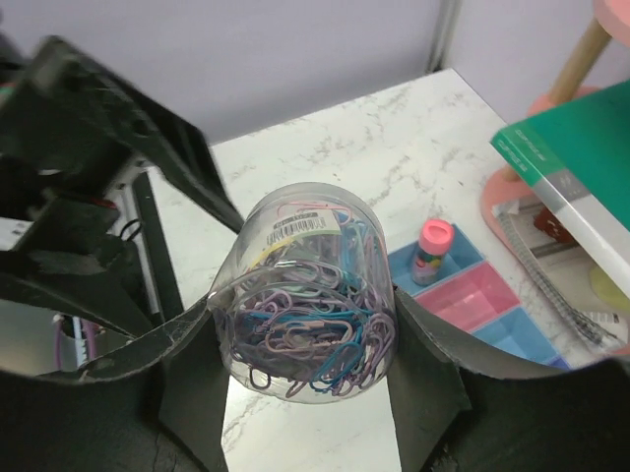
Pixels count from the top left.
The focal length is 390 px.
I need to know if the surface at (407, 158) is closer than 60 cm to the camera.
no
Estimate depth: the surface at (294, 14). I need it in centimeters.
~68.5 cm
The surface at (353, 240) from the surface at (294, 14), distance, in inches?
~27.1 in
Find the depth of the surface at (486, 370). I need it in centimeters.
~6.7 cm
